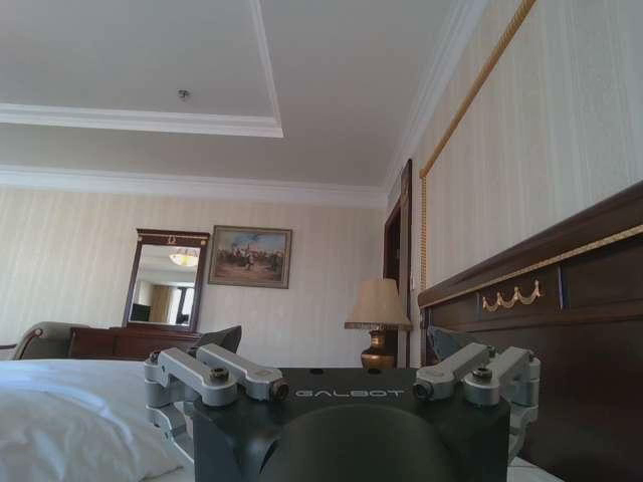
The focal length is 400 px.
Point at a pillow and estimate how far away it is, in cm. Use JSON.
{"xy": [74, 424], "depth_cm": 74.8}
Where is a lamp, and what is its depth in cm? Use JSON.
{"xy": [186, 256], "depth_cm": 388.4}
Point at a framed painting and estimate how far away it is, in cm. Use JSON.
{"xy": [251, 256], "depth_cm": 391.3}
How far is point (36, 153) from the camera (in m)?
3.76
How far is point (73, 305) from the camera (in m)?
3.82
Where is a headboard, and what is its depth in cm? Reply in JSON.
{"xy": [559, 295], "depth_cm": 87.5}
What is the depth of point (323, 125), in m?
2.98
